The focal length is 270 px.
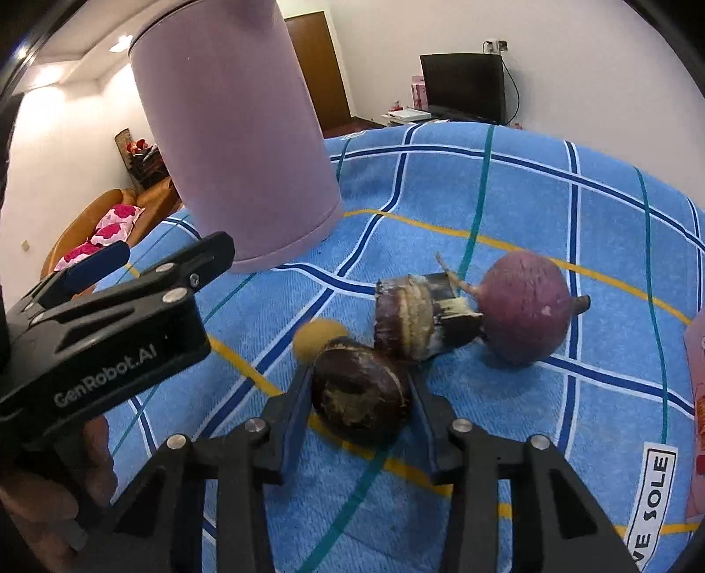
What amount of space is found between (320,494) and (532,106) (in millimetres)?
1707

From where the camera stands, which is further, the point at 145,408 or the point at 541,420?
the point at 145,408

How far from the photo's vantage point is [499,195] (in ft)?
0.574

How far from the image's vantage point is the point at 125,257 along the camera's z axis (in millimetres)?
138

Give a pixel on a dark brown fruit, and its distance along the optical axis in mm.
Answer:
(359,392), 96 mm

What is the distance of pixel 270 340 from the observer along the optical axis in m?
0.151

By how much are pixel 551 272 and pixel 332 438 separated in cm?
12.0

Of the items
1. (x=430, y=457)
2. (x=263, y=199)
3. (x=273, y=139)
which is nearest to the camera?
(x=430, y=457)

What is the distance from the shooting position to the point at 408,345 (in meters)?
0.110

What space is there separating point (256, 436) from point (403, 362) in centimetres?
6.6

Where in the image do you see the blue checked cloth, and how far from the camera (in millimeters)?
(551, 212), 157 millimeters

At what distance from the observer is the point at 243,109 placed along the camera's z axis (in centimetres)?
12.5

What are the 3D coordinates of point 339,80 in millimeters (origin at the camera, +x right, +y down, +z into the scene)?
(-251, -3345, 3035)

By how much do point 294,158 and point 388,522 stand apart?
21.6 cm

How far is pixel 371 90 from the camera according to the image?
8.418 ft

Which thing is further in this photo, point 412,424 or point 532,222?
point 532,222

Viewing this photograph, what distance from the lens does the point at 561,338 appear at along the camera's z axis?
91 mm

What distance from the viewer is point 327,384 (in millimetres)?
103

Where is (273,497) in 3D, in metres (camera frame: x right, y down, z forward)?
(-0.037, 0.088, 0.095)
